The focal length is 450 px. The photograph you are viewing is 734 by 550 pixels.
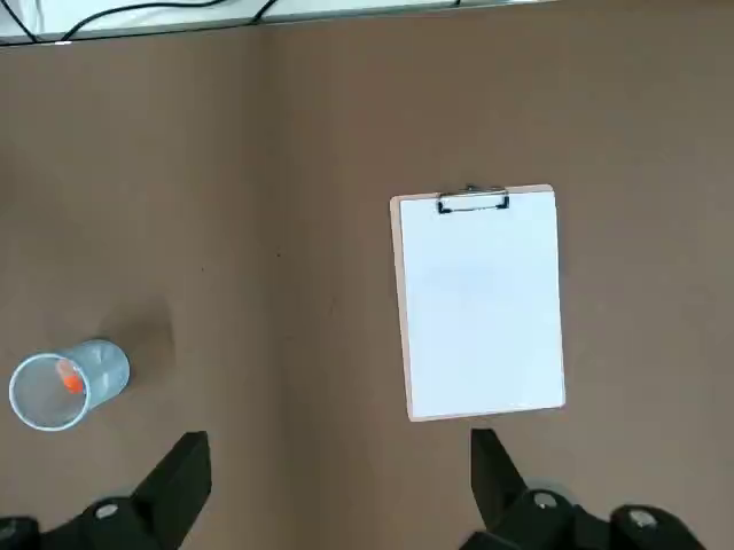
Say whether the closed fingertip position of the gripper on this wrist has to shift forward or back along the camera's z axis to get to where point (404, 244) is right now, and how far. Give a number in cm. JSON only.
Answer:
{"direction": "forward", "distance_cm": 44.1}

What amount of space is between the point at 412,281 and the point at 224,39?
1.326 feet

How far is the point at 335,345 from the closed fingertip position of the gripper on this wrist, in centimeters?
45.1

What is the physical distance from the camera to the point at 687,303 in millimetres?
613

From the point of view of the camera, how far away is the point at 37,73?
574mm

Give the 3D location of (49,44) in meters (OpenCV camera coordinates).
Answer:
(-0.414, -0.303, 0.573)

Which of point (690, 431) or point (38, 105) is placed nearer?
point (38, 105)

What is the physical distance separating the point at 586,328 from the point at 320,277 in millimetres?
373

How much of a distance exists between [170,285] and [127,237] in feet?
0.278

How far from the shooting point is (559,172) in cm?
59.9

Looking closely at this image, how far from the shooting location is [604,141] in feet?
1.965

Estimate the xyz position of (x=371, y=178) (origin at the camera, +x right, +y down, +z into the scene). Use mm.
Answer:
(3, -132, 593)

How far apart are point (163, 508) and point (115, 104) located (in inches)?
24.30

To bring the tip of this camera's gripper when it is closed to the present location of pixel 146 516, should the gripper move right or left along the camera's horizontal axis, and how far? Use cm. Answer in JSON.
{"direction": "left", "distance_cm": 4.4}

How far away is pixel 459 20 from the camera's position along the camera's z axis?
1.922ft

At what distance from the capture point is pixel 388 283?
1.971ft

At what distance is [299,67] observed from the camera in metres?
0.583

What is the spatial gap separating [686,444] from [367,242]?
0.533 m

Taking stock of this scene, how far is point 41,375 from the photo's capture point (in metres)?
0.527

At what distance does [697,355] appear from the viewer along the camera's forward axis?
2.026ft

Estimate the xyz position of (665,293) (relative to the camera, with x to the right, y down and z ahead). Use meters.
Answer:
(0.413, 0.024, 0.612)

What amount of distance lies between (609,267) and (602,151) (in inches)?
6.23

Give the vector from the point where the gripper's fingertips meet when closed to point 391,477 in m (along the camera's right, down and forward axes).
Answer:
(0.041, 0.223, 0.458)
